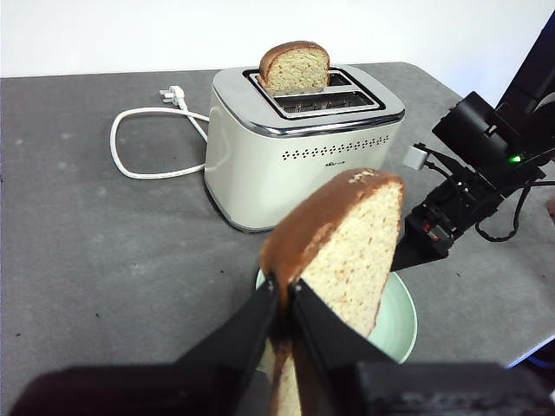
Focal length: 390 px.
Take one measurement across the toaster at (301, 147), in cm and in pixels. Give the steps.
True size ≈ 25.1 cm
Edge pixels: (207, 150), (389, 145)
Size in the image = sqrt((389 - 207)^2 + (150 - 145)^2) = 182 px
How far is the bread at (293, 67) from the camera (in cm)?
47.6
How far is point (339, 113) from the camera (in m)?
0.480
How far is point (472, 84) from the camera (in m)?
1.468
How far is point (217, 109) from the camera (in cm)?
49.1
